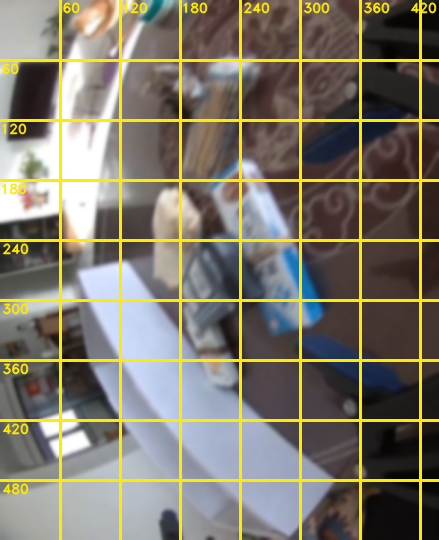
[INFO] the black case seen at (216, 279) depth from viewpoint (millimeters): 179
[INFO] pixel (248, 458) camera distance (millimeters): 216
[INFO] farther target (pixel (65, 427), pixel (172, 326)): pixel (65, 427)
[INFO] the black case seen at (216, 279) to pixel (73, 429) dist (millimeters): 5709
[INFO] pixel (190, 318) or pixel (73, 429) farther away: pixel (73, 429)
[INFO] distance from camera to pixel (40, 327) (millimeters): 3535
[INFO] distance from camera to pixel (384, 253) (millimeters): 142
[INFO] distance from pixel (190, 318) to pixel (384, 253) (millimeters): 222
